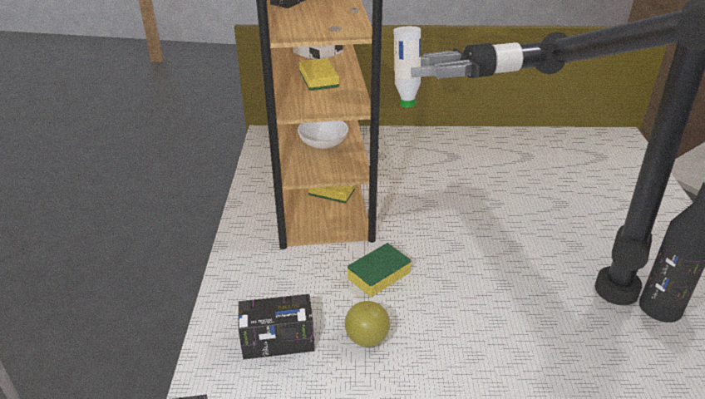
Tell me the distance from the viewpoint to the bowl seen at 322,134. Answer: Measured from the camera, the bowl seen at 322,134 is 4 ft away.
For this image, determine the depth of the sponge seen at 318,74. Answer: The sponge seen at 318,74 sits 4 ft from the camera.
I'd like the distance from the camera to the bottle seen at 406,61. Answer: The estimated depth of the bottle seen at 406,61 from the camera is 4 ft.
Judging from the image, how far is the sponge seen at 318,74 from the spot at 336,190? Answer: Going straight from the sponge seen at 318,74 to the spot at 336,190 covers 1 ft.
